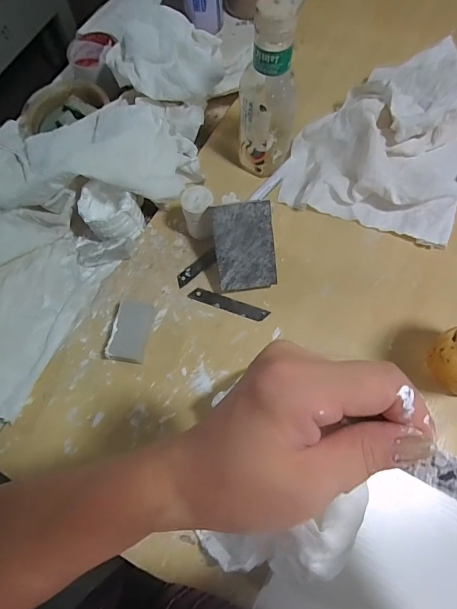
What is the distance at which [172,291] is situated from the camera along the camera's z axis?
488mm

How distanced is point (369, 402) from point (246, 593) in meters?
0.323

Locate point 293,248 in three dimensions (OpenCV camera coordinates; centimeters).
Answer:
(8.3, -7.2, 50.1)

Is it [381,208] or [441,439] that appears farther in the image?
[381,208]

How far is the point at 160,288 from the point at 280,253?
0.158 metres

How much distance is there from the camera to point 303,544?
0.840 ft

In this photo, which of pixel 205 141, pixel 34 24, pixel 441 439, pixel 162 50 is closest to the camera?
pixel 441 439

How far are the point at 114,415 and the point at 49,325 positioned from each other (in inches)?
5.66

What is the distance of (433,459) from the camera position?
162 millimetres

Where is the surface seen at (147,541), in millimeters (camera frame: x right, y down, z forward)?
(-80, 233, 387)

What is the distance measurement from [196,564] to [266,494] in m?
0.295

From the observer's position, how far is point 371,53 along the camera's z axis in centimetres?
63.5

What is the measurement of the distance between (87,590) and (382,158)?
0.590 meters

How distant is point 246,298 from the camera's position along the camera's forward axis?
0.480m

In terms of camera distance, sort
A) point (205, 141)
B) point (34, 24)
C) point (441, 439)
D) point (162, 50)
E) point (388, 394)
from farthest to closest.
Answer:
point (34, 24), point (205, 141), point (162, 50), point (441, 439), point (388, 394)

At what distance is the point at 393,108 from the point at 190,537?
1.771ft

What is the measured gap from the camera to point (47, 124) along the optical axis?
0.603 metres

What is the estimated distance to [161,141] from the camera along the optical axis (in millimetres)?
511

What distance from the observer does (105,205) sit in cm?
51.5

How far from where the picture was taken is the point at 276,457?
0.151 meters

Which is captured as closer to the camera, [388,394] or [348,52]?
[388,394]

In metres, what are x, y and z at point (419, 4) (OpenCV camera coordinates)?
(0.317, -0.498, 0.653)

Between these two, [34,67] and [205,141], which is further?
[34,67]
